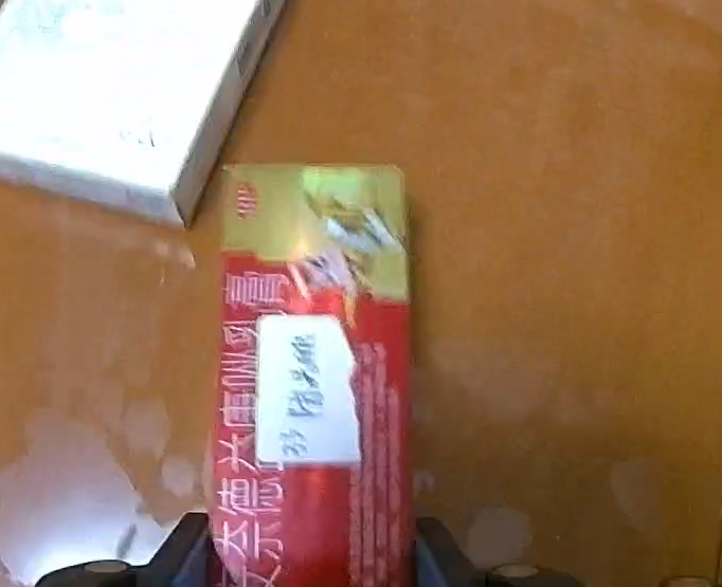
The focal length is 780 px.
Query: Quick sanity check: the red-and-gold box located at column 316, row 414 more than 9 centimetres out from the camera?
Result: yes
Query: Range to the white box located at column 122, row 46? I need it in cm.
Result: Maybe 19.0 centimetres.
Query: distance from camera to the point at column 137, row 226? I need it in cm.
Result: Maybe 19.0 centimetres.
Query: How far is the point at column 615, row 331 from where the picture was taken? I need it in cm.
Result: Approximately 18.5 centimetres.
